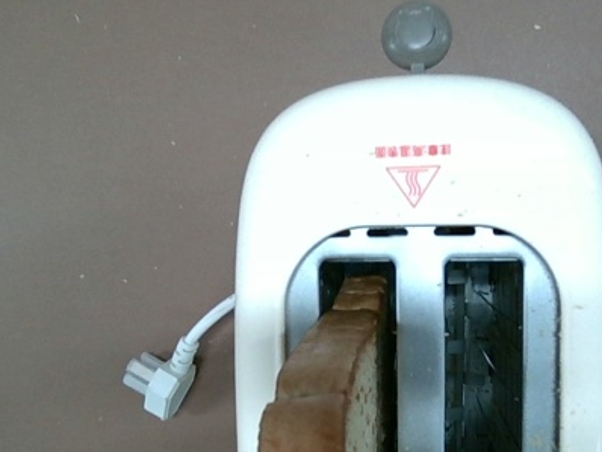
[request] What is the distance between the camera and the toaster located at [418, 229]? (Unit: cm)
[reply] I'd estimate 19.1 cm.
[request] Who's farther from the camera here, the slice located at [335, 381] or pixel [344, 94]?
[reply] Pixel [344, 94] is deeper.
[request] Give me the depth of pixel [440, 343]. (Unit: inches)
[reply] Estimated at 7.5 in.
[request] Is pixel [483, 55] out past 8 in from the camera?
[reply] Yes
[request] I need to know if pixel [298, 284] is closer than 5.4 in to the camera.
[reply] No
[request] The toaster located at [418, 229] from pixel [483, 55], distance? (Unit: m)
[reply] Straight line: 0.192 m.
